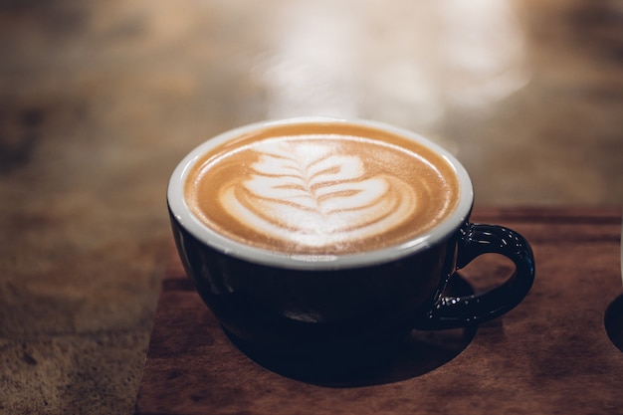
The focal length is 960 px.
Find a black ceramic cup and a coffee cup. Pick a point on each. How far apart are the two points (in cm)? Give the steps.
Black ceramic cup: pixel (343, 281), depth: about 29.1 cm
Coffee cup: pixel (334, 237), depth: about 31.0 cm
Difference in the image plane: about 1.3 cm
Depth difference = 31.0 - 29.1 = 1.9 cm
Straight-line distance = sqrt(difference in the image plane^2 + depth difference^2) = sqrt(1.3^2 + 1.9^2) = 2.3 cm
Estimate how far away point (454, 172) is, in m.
0.342
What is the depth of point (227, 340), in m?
0.335
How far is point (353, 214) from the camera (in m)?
0.323
